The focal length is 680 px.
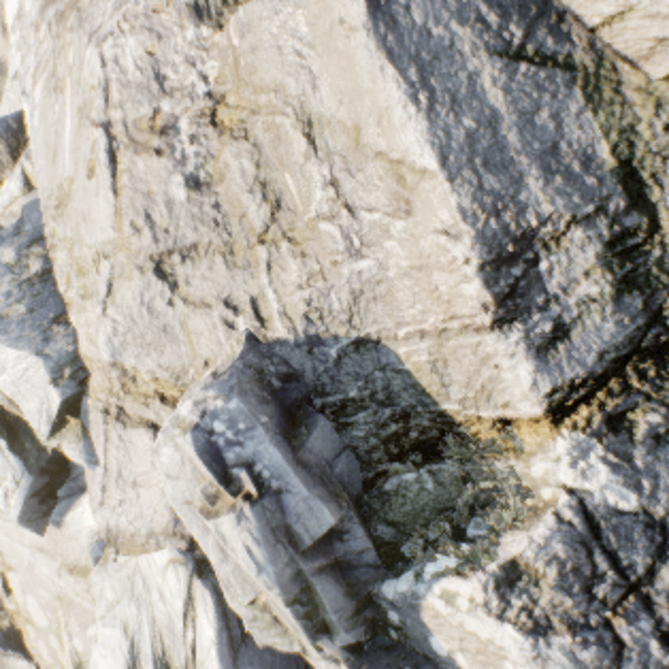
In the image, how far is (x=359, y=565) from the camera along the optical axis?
9.19m

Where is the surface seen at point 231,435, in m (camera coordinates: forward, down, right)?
(8.60, 1.28, -1.35)

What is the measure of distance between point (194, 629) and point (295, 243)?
254 inches

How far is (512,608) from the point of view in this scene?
7.92 metres

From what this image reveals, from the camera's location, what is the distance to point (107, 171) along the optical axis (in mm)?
10307

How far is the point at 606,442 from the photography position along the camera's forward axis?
7520 mm

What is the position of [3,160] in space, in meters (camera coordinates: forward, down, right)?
(14.26, -3.88, -7.40)

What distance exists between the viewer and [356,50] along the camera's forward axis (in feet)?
24.2

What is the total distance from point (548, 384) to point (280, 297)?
11.7ft

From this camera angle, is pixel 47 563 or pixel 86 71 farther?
pixel 47 563

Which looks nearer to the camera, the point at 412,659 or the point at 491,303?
the point at 491,303

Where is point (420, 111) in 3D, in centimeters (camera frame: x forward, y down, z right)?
(719, -229, 84)

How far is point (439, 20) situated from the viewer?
707 centimetres

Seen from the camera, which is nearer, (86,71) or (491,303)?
(491,303)

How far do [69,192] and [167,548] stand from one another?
6.45 metres

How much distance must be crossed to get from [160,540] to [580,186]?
8.40 meters

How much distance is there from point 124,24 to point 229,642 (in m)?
9.29

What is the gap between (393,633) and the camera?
9.41 meters

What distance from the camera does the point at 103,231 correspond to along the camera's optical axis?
34.7 ft

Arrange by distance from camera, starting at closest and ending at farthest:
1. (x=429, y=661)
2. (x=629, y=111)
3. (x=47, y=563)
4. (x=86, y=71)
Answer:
1. (x=629, y=111)
2. (x=429, y=661)
3. (x=86, y=71)
4. (x=47, y=563)

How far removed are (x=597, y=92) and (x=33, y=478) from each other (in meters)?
11.4

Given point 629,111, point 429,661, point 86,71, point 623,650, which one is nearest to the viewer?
point 629,111

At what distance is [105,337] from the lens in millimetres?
10981
